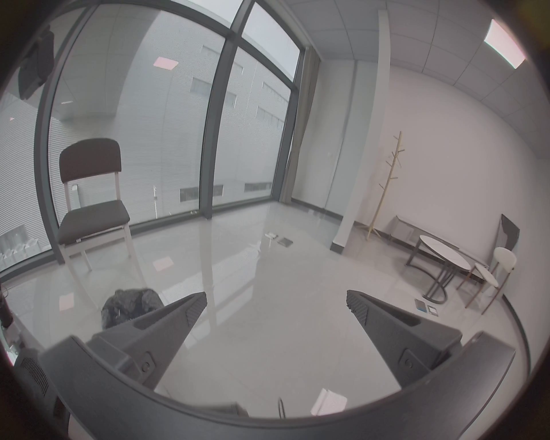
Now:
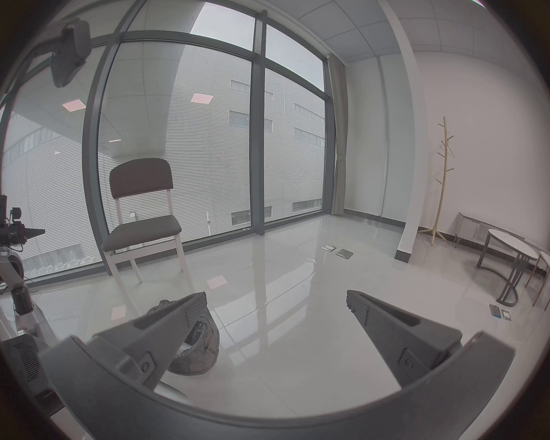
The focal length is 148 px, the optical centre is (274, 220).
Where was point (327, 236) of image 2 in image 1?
[272, 222]
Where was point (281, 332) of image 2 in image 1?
[225, 311]
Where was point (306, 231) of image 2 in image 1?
[253, 215]
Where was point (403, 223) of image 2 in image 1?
[341, 217]
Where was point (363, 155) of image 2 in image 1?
[318, 149]
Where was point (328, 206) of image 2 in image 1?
[277, 193]
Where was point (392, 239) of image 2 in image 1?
[331, 231]
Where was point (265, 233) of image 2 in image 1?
[212, 217]
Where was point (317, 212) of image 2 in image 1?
[265, 199]
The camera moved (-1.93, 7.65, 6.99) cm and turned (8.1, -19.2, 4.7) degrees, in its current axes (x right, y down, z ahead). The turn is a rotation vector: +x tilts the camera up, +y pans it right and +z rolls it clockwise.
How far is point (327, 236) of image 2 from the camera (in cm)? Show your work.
In image 1: (272, 222)
Lens distortion: small
Corrected for the turn = (272, 222) rotated by (-8.1, 19.2, -4.7) degrees = (325, 242)
Shift in y = 242 - 236 = 6 px, too small to triangulate
Estimated depth ~ 165.5 cm
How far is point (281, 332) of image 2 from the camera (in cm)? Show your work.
In image 1: (225, 311)
Lens distortion: too large to triangulate
Estimated depth ~ 58.5 cm
